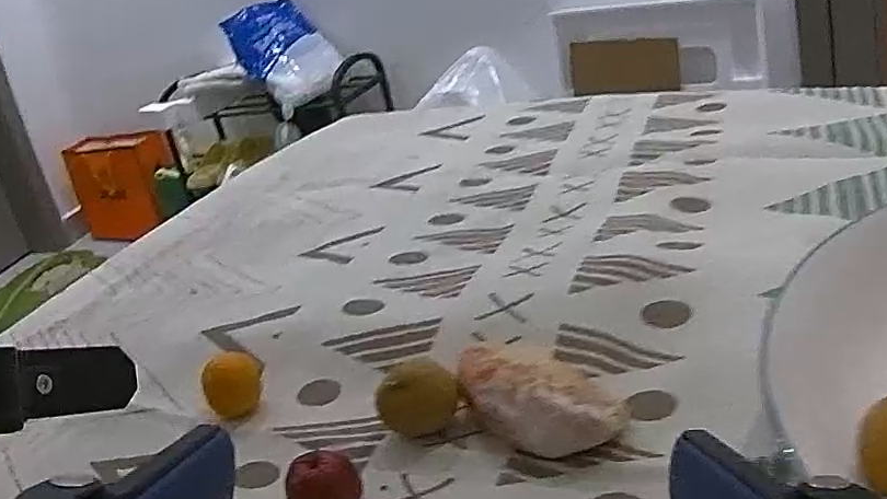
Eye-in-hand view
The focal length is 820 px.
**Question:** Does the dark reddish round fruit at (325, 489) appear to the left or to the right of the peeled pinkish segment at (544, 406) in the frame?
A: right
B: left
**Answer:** B

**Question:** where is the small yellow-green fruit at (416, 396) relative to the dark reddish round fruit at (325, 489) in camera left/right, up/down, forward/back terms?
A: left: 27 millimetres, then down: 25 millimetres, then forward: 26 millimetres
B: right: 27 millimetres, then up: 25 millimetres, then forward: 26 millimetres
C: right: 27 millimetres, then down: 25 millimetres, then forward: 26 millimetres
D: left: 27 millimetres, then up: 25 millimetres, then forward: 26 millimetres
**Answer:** B

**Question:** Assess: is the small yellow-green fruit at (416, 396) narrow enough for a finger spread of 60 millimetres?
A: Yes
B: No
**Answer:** A

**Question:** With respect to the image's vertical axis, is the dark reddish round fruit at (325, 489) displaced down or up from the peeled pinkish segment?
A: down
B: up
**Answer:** A

